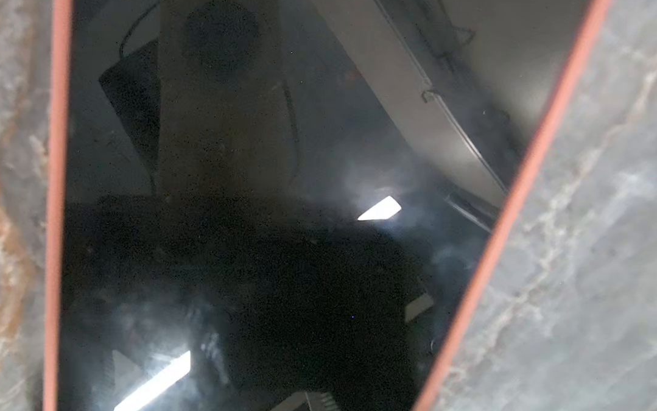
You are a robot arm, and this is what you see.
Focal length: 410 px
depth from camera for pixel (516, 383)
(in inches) 4.3 inches.
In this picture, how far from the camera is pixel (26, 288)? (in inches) 2.9 inches.
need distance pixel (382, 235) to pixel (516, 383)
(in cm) 5.1 centimeters.
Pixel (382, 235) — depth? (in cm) 8.5 centimeters.
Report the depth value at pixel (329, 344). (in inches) 3.5 inches.
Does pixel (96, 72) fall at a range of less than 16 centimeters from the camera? Yep.
